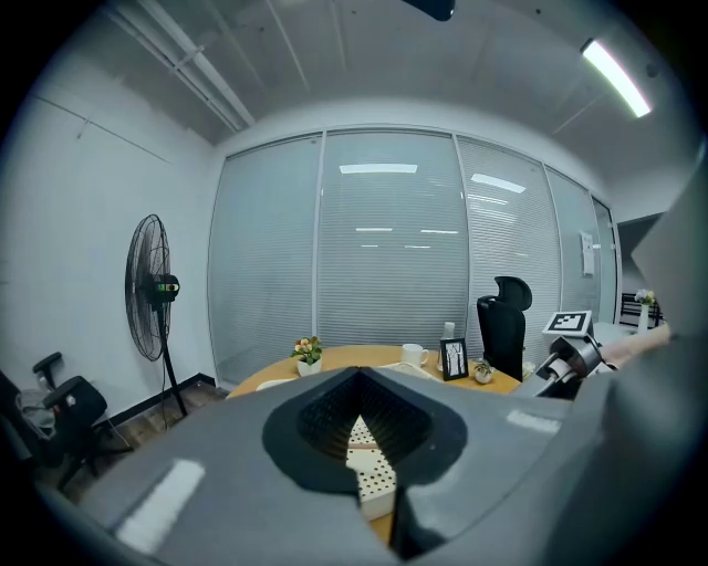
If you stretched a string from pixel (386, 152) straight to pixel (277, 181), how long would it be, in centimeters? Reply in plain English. Around 87.4 centimeters, point to point.
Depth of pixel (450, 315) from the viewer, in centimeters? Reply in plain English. It's 101.6 centimeters away.
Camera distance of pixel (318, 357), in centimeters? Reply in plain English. Estimated at 52.9 centimeters.
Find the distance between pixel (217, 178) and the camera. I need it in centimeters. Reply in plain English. Its depth is about 117.8 centimeters.
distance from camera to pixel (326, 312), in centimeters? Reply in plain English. Roughly 110.1 centimeters from the viewpoint.
